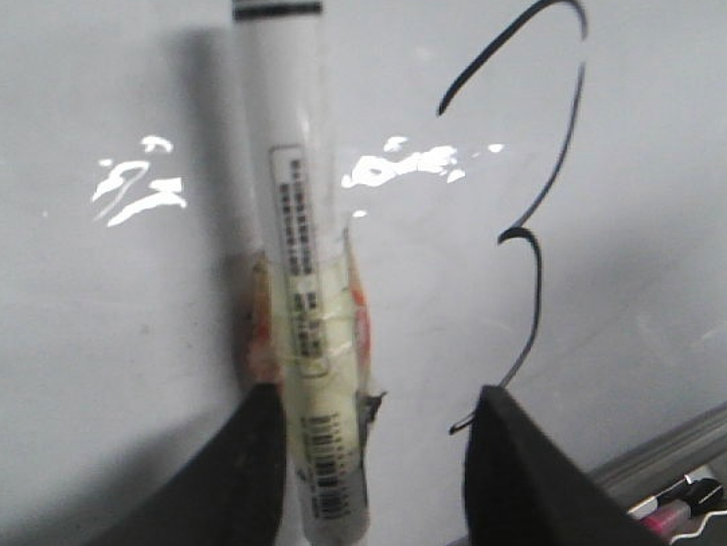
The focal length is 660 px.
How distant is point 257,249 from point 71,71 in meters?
0.047

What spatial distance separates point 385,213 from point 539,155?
0.172ft

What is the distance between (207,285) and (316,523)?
0.051 meters

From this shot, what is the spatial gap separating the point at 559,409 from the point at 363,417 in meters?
0.103

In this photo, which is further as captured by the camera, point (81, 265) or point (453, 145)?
point (453, 145)

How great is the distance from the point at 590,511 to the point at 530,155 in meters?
0.115

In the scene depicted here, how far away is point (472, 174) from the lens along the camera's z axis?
165mm

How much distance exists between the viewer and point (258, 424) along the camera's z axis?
97mm

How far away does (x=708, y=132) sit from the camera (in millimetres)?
222

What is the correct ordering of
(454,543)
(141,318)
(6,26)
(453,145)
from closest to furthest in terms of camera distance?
(6,26)
(141,318)
(453,145)
(454,543)

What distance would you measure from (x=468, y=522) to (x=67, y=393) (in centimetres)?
7.4

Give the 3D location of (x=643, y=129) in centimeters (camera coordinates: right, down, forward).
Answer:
(8.6, -4.4, 20.1)

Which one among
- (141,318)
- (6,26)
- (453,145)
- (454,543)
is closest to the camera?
(6,26)

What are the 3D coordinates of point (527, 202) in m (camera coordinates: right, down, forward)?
(0.045, -0.019, 0.179)

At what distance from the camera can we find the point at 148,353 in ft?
0.422

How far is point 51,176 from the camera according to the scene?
11.2cm

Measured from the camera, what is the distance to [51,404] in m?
0.122

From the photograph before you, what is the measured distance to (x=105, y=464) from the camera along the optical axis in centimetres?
13.0

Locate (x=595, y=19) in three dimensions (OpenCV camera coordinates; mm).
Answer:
(63, -69, 176)

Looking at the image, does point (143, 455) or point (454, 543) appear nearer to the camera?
point (143, 455)

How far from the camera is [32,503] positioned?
125 mm

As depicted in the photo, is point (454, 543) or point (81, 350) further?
point (454, 543)

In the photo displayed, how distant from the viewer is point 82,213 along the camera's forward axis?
11.6 centimetres
